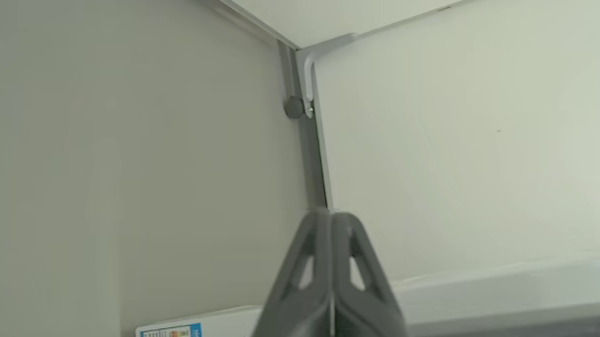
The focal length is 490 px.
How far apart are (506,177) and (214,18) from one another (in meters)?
0.686

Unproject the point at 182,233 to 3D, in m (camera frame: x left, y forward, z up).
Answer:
(0.190, 0.824, -0.108)

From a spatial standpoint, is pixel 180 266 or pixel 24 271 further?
pixel 180 266

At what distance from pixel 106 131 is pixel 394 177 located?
1.738 ft

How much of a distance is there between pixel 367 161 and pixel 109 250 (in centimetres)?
51.8

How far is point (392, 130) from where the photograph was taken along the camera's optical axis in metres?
0.981

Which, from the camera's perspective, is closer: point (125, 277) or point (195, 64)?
point (125, 277)

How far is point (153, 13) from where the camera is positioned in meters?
0.890

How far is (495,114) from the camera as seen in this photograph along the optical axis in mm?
890

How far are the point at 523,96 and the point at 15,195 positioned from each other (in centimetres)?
81.1

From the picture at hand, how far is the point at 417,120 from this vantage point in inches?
37.75

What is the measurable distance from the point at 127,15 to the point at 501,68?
677mm

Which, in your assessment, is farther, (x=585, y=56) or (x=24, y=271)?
(x=585, y=56)

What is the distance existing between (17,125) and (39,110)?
3.9 cm

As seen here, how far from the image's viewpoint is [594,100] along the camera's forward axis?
2.673 ft

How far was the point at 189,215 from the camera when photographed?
2.783 feet

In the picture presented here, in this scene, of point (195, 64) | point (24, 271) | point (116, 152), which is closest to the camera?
point (24, 271)

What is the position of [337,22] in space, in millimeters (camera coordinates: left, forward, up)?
(-79, 1001, 302)

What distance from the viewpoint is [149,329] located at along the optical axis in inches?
26.39

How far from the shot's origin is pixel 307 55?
42.60 inches

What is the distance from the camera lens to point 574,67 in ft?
2.736

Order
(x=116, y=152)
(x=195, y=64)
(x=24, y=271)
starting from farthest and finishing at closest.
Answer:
(x=195, y=64) > (x=116, y=152) > (x=24, y=271)

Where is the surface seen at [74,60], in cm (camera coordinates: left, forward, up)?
(32.0, 71.3, 15.3)
